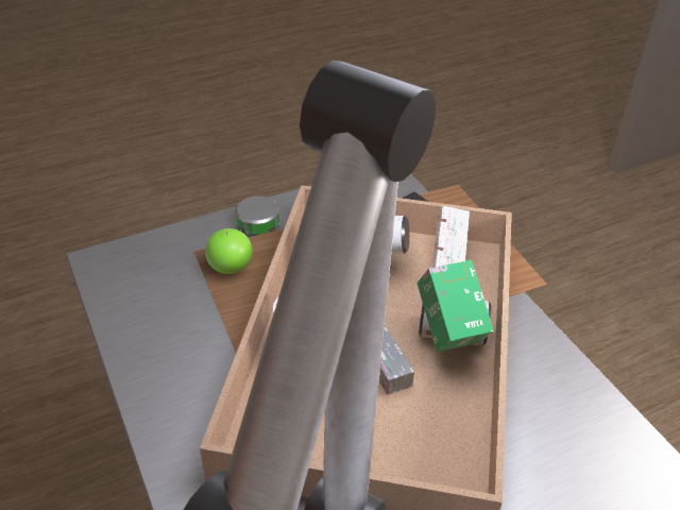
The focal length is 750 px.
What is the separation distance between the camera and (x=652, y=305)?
234.7 centimetres

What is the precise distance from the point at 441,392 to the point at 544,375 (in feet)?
0.574

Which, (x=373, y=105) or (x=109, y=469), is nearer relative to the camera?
(x=373, y=105)

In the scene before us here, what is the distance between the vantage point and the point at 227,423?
1093mm

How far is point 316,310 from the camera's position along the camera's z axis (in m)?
0.493

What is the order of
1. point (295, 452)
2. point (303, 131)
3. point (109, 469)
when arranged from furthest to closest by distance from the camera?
point (109, 469) > point (303, 131) > point (295, 452)

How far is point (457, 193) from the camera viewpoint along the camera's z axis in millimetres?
1551

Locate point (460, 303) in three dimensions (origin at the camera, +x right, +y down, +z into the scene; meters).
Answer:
(0.182, 0.073, 1.131)

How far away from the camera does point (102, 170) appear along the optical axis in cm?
283.1

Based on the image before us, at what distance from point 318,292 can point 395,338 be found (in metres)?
0.768

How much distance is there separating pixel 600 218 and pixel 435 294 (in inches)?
68.14

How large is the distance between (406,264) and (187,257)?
1.335 ft

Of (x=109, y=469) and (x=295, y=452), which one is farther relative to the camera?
(x=109, y=469)

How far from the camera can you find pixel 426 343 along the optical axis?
1.239 m

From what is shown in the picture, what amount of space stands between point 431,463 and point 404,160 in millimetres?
656

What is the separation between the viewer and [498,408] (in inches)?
41.56

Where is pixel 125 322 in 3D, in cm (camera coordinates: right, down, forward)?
(-36.3, 11.4, 126.9)

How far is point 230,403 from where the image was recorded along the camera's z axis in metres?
1.088

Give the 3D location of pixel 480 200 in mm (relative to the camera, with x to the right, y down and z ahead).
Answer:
(515, -200, 2734)

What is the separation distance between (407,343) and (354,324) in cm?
60.8

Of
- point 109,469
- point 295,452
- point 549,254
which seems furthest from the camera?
point 549,254

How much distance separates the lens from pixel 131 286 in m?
1.334

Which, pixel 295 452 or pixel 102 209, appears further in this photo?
pixel 102 209
